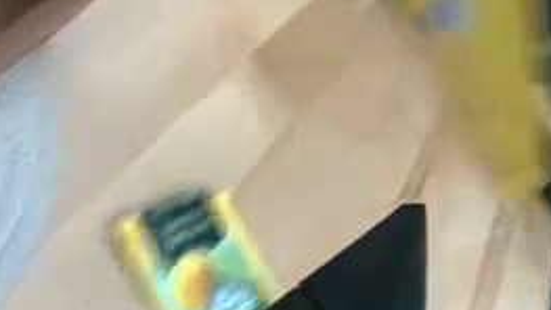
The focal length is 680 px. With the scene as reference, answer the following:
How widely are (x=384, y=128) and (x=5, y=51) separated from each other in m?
0.298

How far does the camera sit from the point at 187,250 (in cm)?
33.8

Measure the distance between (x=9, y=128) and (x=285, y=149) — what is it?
0.532ft

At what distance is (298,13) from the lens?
19.14 inches

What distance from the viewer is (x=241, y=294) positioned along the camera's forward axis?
348 millimetres

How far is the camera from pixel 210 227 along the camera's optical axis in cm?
35.4

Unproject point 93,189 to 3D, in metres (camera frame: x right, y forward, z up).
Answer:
(-0.077, 0.324, -0.014)

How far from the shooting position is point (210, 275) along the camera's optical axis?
34.1cm

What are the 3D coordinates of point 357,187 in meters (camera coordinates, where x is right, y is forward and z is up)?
(0.055, 0.451, -0.021)

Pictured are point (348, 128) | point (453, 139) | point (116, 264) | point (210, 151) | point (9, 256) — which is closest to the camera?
point (9, 256)

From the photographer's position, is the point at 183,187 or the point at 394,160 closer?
the point at 183,187

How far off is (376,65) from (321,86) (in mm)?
81

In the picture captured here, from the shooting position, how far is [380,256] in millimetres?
84

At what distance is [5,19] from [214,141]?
0.388 feet

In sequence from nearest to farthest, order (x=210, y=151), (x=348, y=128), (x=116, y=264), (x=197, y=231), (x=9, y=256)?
(x=9, y=256)
(x=116, y=264)
(x=197, y=231)
(x=210, y=151)
(x=348, y=128)

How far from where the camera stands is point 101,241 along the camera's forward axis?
0.316 metres

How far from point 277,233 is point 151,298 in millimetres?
88

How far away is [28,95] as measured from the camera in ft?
1.032

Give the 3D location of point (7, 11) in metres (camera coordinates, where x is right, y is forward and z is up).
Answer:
(-0.109, 0.312, 0.061)

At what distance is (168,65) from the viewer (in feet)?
1.256

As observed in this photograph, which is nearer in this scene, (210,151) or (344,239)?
(210,151)

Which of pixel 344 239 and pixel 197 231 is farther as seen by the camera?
pixel 344 239

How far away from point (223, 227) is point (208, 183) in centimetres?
2.5
